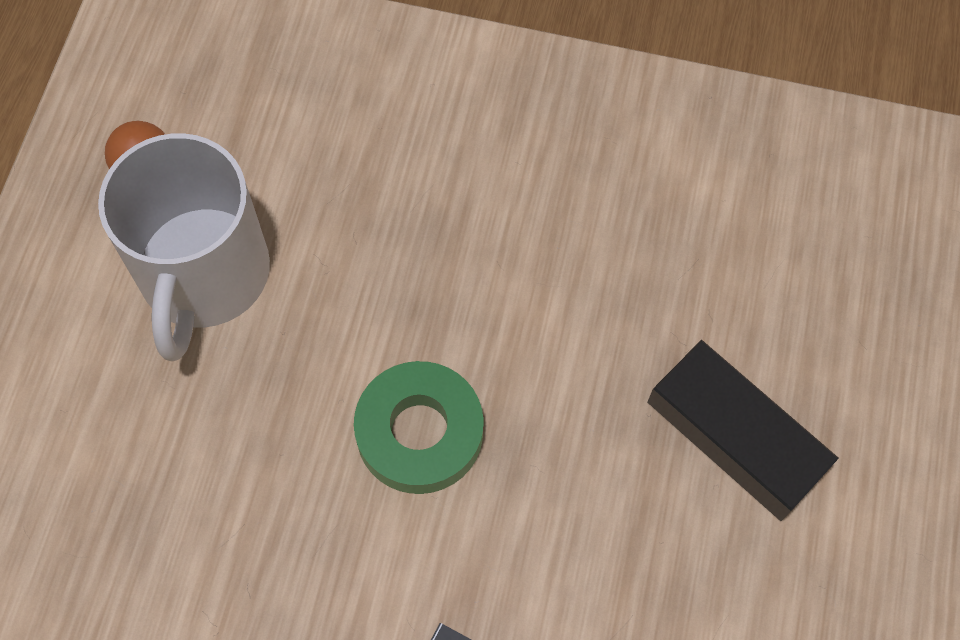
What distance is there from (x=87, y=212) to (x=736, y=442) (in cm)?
40.8

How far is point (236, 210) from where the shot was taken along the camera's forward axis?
76.3 cm

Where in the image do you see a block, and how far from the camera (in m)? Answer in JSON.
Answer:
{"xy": [741, 430], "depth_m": 0.702}

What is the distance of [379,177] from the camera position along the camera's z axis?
0.789m

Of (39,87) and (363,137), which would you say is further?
(39,87)

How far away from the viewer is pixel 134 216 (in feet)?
2.407

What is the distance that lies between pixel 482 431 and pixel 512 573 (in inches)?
3.10

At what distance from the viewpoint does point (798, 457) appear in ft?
2.286

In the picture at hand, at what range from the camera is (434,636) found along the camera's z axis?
26.10 inches

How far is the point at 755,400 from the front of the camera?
709 millimetres

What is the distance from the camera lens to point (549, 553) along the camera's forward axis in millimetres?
702

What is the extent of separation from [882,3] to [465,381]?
1426 mm

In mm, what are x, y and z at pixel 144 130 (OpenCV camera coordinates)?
(-198, -112, 756)

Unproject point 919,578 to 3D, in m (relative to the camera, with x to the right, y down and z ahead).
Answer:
(0.240, 0.141, 0.699)

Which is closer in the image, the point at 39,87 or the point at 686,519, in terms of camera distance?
the point at 686,519

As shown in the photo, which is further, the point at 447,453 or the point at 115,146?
the point at 115,146

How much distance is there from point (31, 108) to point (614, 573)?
1.399 metres

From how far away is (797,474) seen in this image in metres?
0.693
